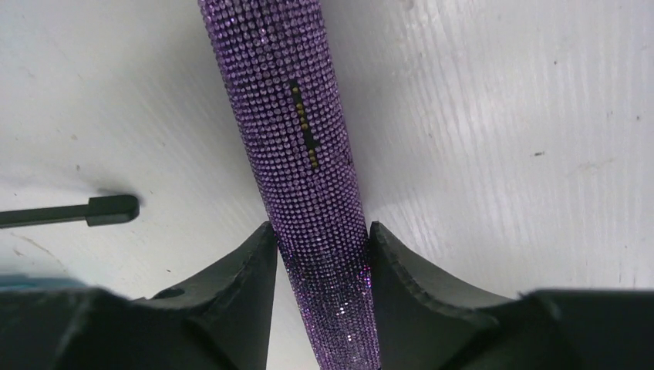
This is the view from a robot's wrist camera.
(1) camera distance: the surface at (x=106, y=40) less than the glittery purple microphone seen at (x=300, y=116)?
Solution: No
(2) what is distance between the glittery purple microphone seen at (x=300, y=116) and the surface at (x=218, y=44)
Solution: approx 34 mm
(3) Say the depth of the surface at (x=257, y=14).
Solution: About 95 mm from the camera.
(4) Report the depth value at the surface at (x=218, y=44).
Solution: Roughly 104 mm from the viewpoint.
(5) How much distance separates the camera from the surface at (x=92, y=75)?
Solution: Somewhere near 138 mm.
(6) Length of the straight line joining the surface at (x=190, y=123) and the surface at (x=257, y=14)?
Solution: Just about 69 mm.
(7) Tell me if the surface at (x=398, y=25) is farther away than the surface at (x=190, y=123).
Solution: No
